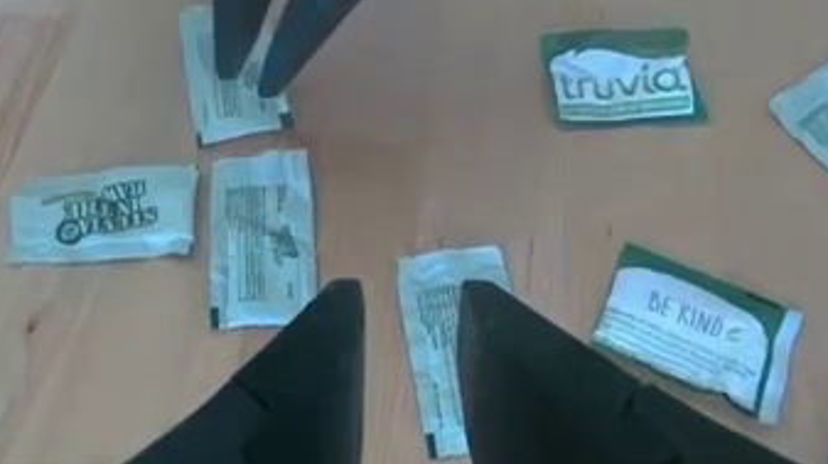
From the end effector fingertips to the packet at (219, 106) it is 18.8 centimeters.
